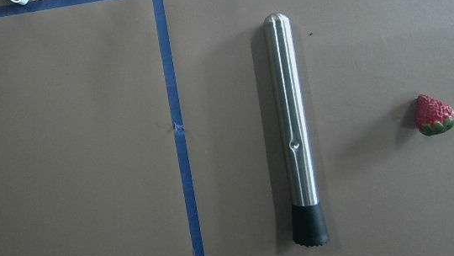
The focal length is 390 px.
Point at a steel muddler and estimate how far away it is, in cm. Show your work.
Location: (294, 137)
Edges: (271, 14), (312, 246)
Size in the image = sqrt((312 - 271)^2 + (246 - 14)^2) = 236 px
True size: about 20.8 cm
Depth = focal length * true size / size in the image = 390 * 20.8 / 236 = 34.4 cm
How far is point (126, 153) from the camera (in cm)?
36.3
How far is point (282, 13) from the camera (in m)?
0.36
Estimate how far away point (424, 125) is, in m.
0.34
